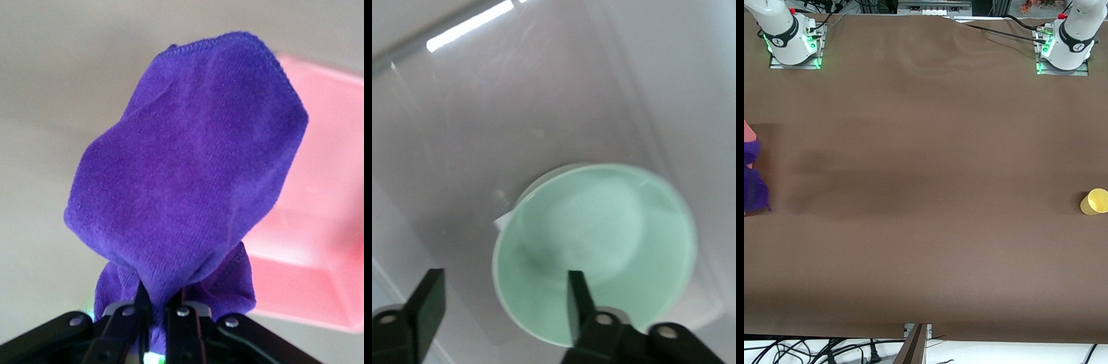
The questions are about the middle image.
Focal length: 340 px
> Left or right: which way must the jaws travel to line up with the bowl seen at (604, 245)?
Right
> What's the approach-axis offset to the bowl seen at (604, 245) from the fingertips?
8.2cm
